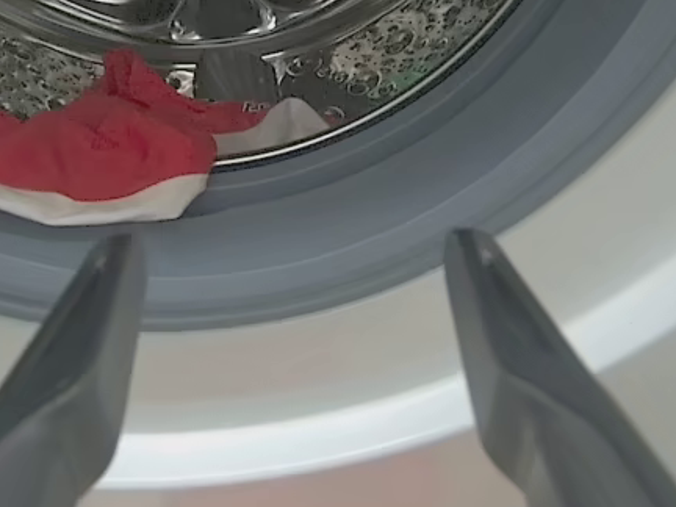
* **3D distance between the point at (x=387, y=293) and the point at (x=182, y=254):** 8.5 cm
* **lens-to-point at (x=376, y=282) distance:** 31.2 cm
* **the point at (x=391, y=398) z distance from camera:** 34.1 cm
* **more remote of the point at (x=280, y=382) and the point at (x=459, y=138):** The point at (x=280, y=382)
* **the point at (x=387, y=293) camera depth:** 31.7 cm
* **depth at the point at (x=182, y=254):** 29.0 cm
